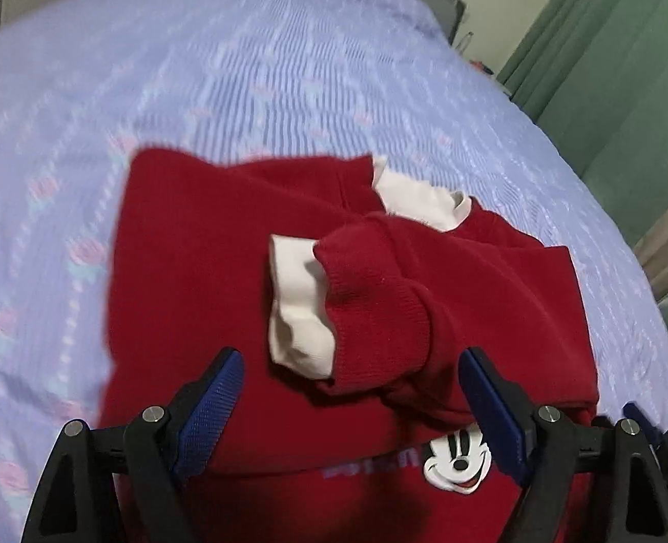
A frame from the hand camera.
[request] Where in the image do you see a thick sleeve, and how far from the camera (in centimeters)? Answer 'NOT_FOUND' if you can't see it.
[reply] (381, 297), 12.5 cm
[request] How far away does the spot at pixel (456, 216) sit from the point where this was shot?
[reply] 24.7 cm
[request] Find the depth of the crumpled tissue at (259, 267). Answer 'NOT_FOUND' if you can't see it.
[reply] NOT_FOUND
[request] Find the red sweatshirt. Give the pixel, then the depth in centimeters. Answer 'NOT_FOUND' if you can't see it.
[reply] (212, 277), 13.9 cm
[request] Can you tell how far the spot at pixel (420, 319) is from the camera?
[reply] 12.4 cm
